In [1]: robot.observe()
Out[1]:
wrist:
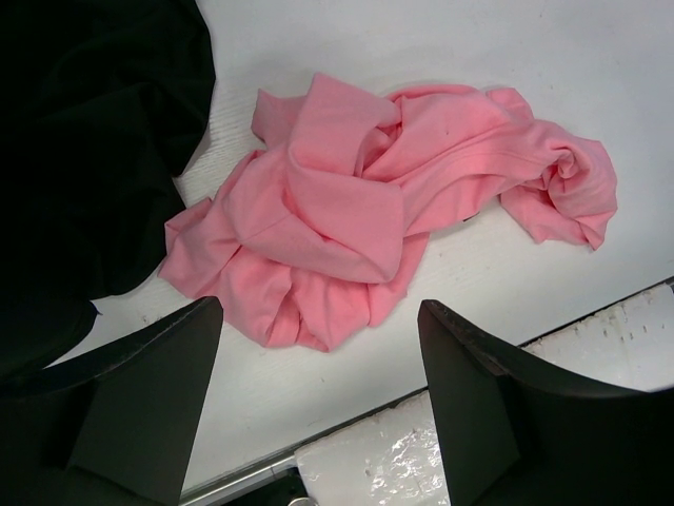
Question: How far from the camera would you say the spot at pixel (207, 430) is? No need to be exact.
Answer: ~337 mm.

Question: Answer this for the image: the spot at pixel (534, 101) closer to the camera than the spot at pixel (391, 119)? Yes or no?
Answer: No.

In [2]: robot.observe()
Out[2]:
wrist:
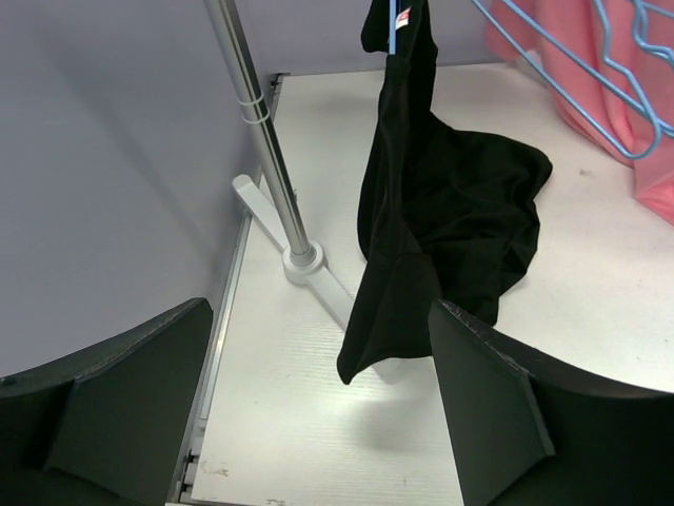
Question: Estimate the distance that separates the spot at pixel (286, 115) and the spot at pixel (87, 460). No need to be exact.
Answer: ~722 mm.

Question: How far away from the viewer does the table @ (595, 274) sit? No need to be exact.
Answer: ~496 mm.

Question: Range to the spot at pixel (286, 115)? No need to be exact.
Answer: ~735 mm.

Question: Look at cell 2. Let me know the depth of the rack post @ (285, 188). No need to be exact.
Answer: ~415 mm.

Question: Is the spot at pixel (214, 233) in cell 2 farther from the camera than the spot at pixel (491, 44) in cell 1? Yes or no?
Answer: Yes.

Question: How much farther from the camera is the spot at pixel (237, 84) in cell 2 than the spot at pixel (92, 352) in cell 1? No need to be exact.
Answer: 216 mm.

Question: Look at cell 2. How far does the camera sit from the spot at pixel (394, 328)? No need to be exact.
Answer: ~334 mm.

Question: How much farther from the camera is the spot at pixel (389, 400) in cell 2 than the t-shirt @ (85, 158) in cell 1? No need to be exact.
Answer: 176 mm.

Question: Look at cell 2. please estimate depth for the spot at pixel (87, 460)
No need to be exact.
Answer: ~76 mm.

